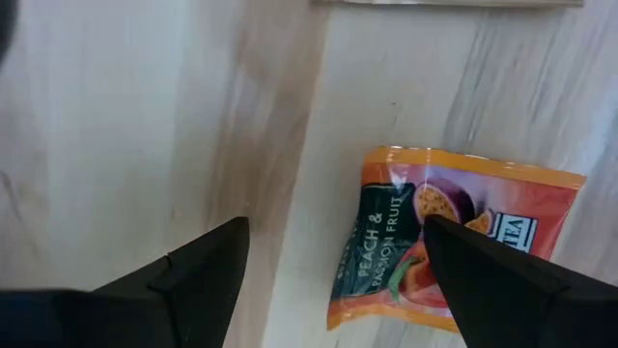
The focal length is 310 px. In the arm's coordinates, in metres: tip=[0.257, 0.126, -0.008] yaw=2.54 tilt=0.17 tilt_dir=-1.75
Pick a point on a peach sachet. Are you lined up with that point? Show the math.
Peach sachet: at (386, 240)
Where the gripper would land: (339, 231)
Error right in the image ≈ 0.016 m
Error up in the image ≈ -0.002 m
Image right, in the arm's axes = (cos(yaw), sin(yaw)) = (cos(2.54), sin(2.54)) = (-0.824, 0.566)
Image up, in the arm's axes = (-sin(yaw), cos(yaw)) = (-0.566, -0.824)
Move = error right × image right + error up × image up = 0.016 × (-0.824, 0.566) + (-0.002) × (-0.566, -0.824) = (-0.012, 0.011) m
Target = tip + move = (0.257, 0.126) + (-0.012, 0.011) = (0.245, 0.137) m
Length of the move = √((-0.012)² + 0.011²) = 0.016 m
Lined up (within 0.02 m)? 0.016 < 0.02, so yes
